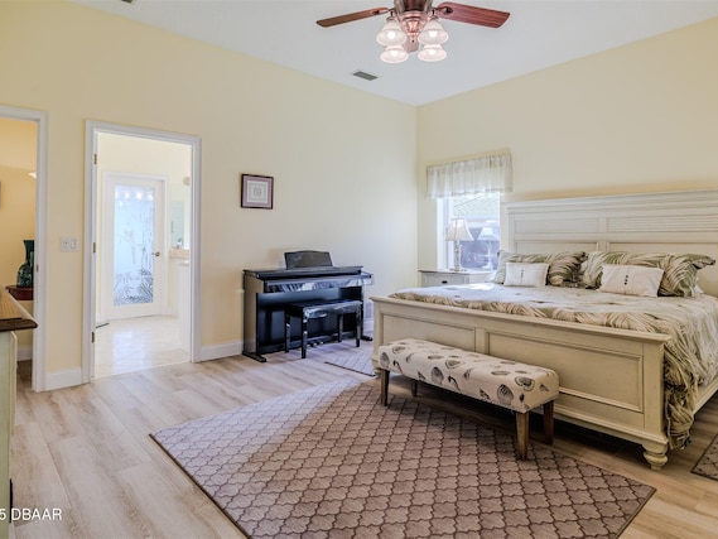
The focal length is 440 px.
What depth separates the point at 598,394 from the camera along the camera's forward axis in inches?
91.3

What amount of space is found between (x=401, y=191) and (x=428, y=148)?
2.22 ft

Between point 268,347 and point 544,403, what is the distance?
279cm

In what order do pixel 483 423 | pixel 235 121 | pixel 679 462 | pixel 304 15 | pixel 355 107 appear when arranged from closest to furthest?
pixel 679 462 < pixel 483 423 < pixel 304 15 < pixel 235 121 < pixel 355 107

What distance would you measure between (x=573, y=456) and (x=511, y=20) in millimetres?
3257

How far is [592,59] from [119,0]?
4164 mm

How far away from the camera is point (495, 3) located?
333 cm

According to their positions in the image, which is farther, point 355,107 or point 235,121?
point 355,107

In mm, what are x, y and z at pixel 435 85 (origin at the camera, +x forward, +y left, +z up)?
(5104, -890, 2128)

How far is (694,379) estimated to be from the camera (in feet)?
7.18

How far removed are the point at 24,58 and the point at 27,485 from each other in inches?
114

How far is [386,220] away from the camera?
5.64 metres

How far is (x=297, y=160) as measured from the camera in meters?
4.74

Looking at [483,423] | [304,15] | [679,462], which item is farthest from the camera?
[304,15]

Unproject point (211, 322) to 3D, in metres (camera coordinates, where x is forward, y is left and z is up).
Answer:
(4.18, 1.39, -0.50)

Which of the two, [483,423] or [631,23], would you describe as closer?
[483,423]

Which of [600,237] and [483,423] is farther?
[600,237]

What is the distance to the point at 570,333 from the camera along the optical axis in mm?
2406

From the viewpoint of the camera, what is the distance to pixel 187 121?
13.0 feet

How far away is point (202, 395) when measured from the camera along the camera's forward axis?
3211mm

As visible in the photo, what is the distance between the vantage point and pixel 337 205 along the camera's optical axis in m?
5.12

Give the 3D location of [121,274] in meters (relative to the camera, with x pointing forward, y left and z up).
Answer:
(6.35, 3.38, -0.07)

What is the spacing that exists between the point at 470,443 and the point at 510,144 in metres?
3.62
